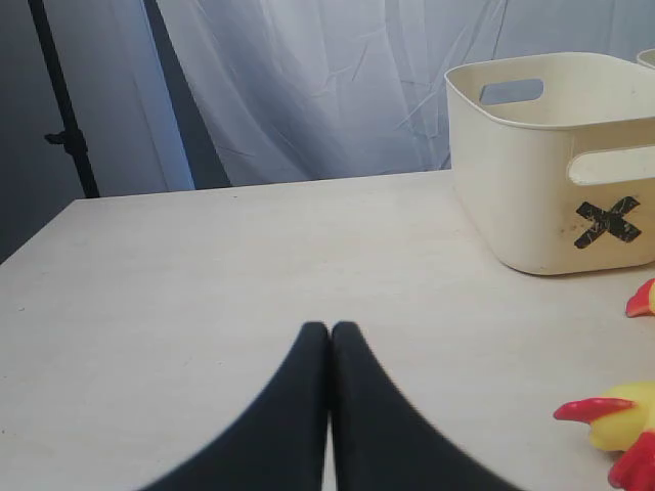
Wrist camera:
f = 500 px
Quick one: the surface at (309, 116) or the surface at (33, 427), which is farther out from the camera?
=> the surface at (309, 116)
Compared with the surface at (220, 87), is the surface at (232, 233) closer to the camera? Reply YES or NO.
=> YES
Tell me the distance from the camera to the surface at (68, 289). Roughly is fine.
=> 52 cm
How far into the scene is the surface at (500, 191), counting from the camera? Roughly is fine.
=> 44 cm
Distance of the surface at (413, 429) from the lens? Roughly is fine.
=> 7 cm
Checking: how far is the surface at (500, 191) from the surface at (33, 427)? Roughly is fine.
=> 41 cm
